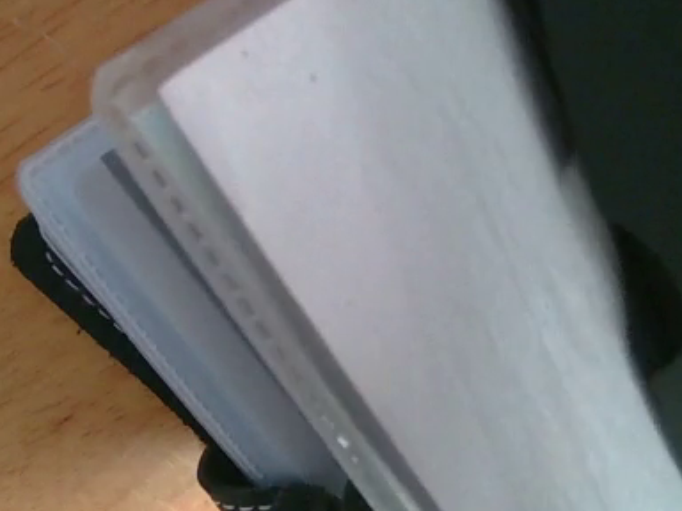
The camera depth at pixel 247,433 is 9.7 centimeters.
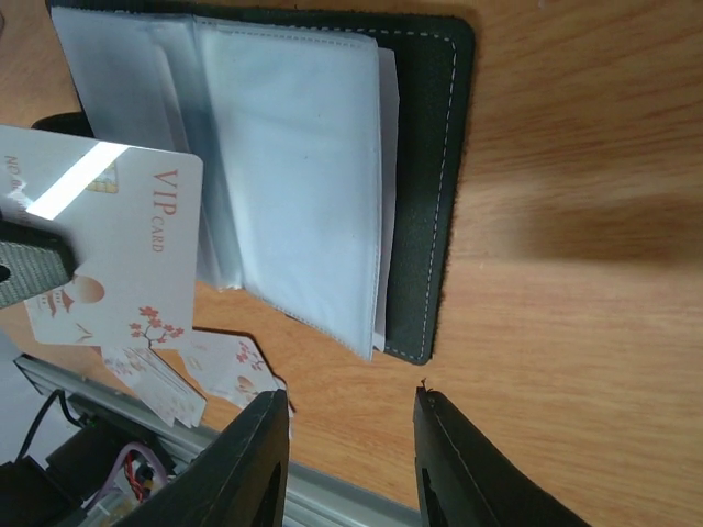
The camera depth at pixel 289,29 is 10.1 centimeters.
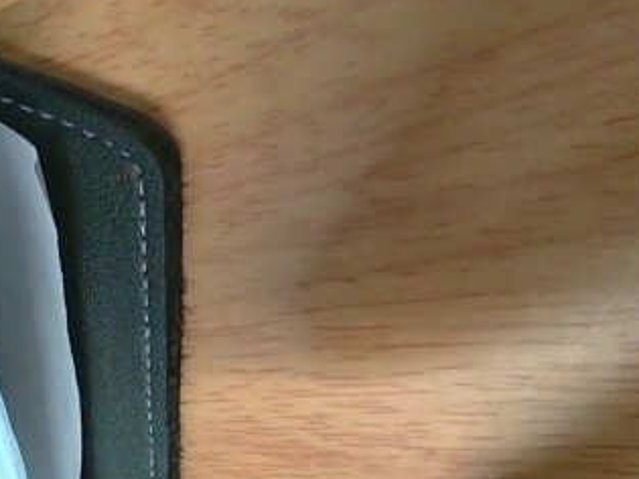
The camera depth at pixel 483,272 is 7.7 centimeters.
